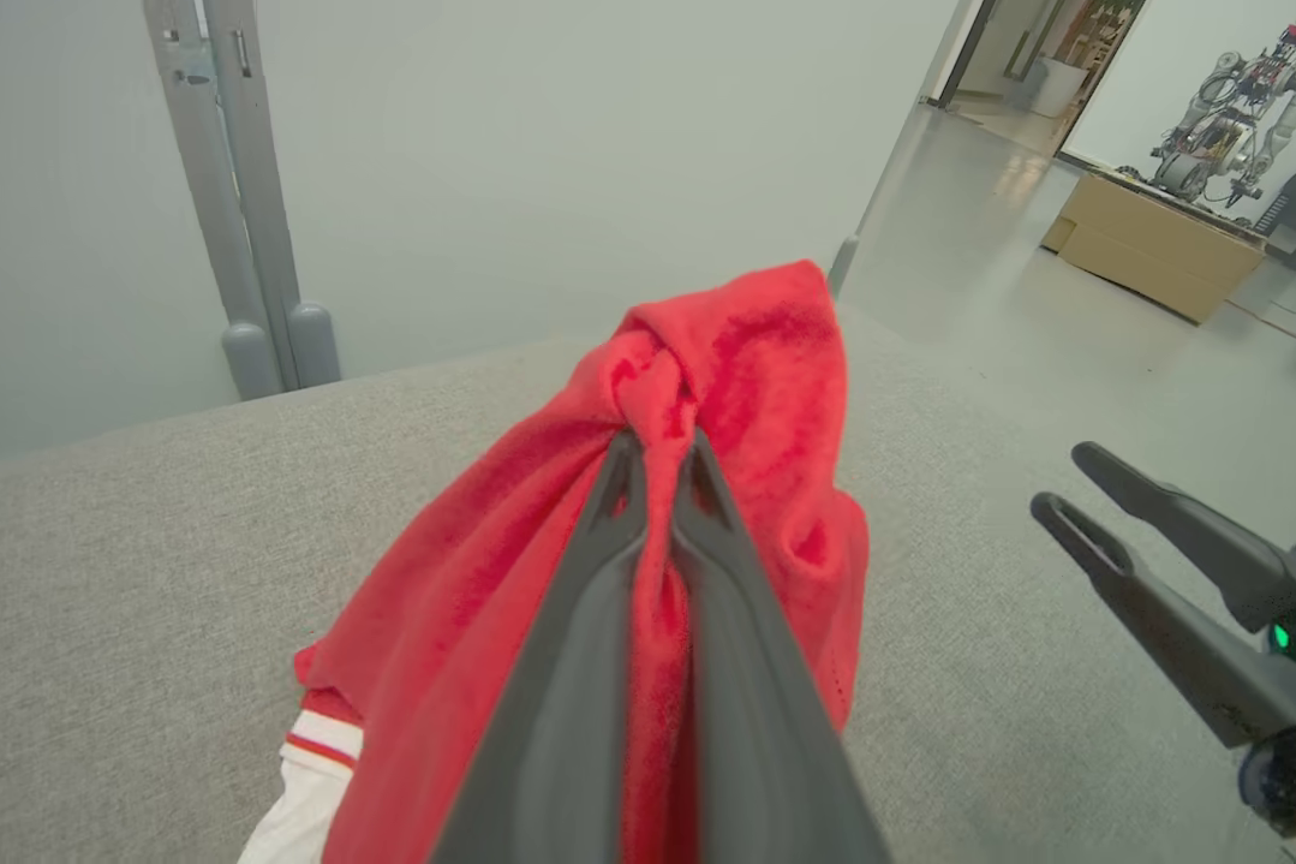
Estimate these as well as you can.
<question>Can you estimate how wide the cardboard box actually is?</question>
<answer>About 1 foot</answer>
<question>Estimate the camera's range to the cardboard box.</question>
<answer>About 7 feet</answer>
